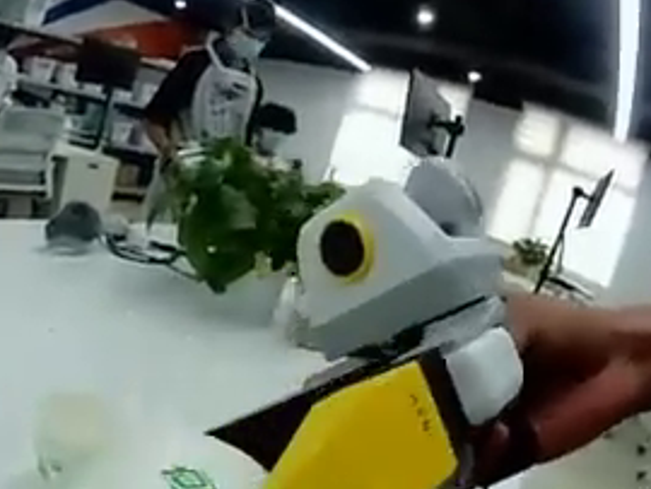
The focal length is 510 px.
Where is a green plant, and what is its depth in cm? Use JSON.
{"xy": [239, 205], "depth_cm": 81.4}
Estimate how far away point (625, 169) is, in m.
4.391
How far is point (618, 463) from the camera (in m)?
2.848
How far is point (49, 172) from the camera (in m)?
2.887
